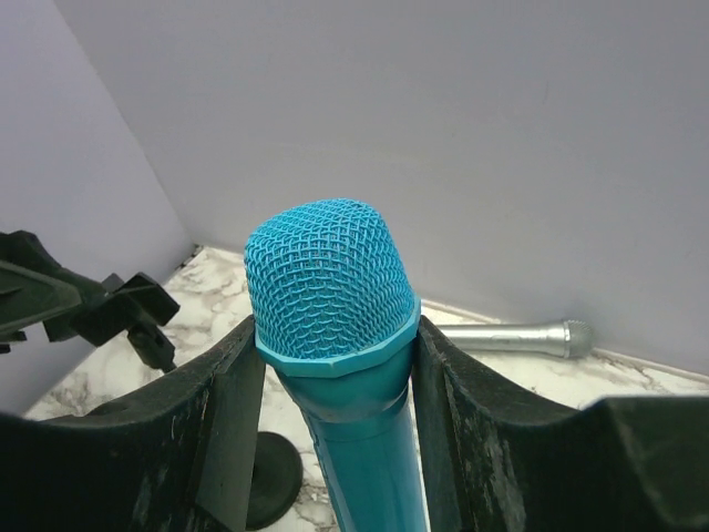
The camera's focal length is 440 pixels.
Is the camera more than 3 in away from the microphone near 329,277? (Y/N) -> Y
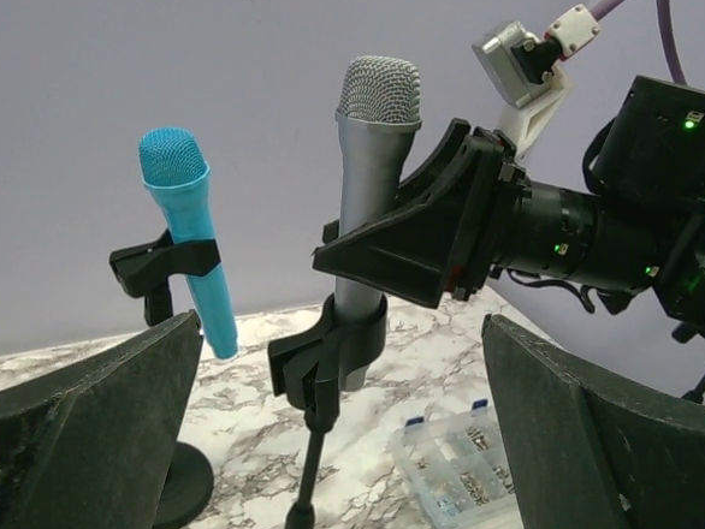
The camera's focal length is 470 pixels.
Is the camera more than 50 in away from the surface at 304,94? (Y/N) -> N
